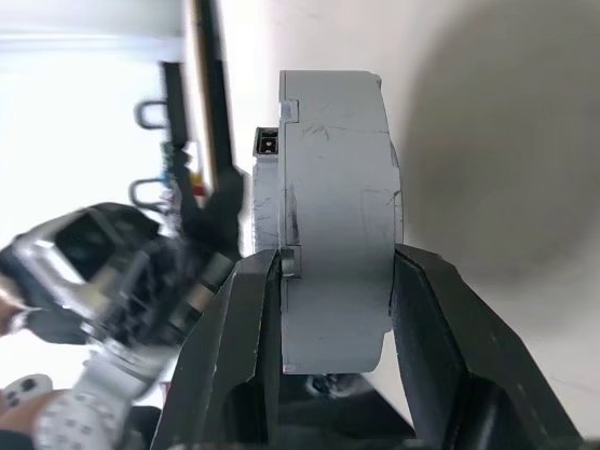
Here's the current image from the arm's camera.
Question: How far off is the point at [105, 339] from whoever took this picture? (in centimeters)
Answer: ~23.5 cm.

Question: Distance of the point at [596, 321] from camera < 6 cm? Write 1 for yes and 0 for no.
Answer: 0

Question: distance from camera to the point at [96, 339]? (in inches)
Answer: ~9.4 in.

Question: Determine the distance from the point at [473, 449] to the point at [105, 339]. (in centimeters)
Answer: ~22.0 cm.

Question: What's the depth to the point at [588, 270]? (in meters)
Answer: ~0.108 m.

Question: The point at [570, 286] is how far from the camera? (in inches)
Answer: ~4.5 in.

